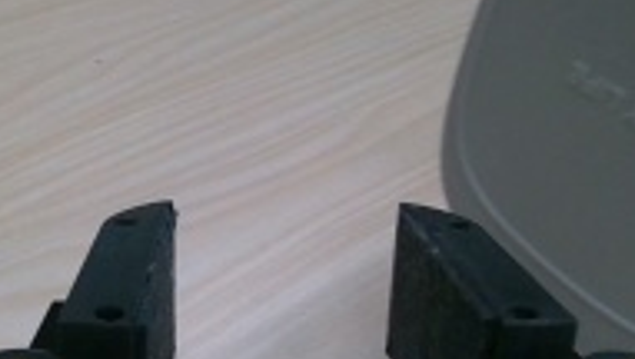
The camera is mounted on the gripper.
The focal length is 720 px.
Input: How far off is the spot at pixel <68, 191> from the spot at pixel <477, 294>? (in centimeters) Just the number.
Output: 22.7
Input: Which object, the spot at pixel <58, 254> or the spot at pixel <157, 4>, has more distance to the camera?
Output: spot at pixel <157, 4>
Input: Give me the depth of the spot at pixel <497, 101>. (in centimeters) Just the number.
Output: 14.3
